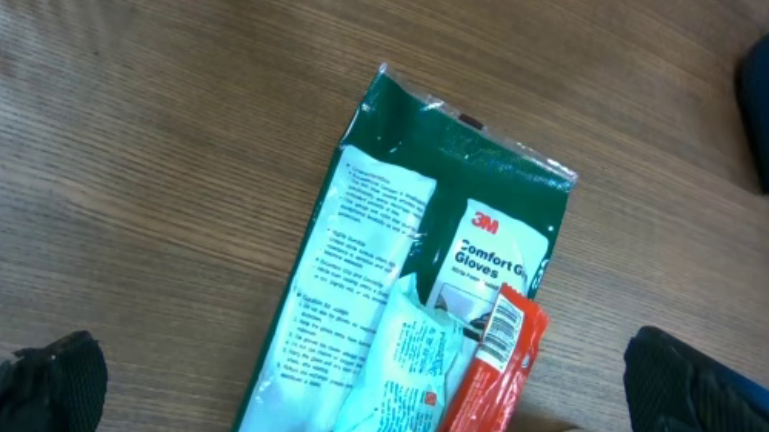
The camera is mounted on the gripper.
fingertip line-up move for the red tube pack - Right: 5 cm and down: 11 cm.
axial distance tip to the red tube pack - 8 cm.
